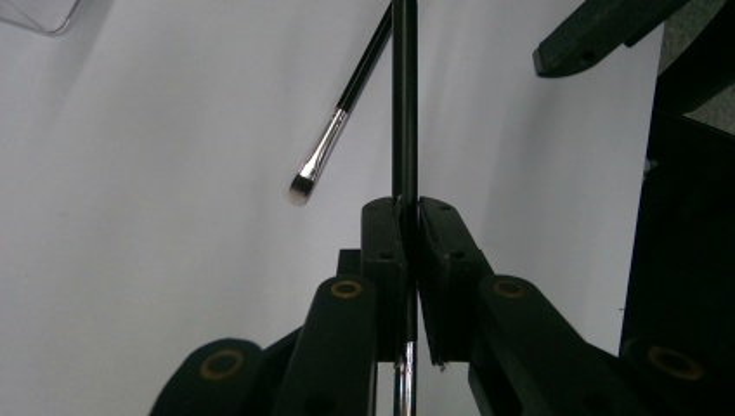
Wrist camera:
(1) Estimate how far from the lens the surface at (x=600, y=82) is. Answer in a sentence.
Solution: It's 20.8 centimetres away.
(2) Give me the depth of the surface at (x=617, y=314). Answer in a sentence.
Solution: The surface at (x=617, y=314) sits about 18.5 centimetres away.
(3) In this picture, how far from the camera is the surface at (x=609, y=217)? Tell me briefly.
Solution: Somewhere near 19.4 centimetres.
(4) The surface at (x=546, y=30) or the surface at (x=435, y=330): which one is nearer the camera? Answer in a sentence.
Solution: The surface at (x=435, y=330) is nearer the lens.
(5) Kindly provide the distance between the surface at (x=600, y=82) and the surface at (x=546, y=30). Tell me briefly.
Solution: Around 4.2 centimetres, point to point.
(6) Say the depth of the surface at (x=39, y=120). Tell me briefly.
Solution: Somewhere near 19.3 centimetres.
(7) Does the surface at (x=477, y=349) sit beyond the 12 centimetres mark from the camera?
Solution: no
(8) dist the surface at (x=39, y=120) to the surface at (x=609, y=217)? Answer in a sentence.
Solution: I'd say 30.0 centimetres.
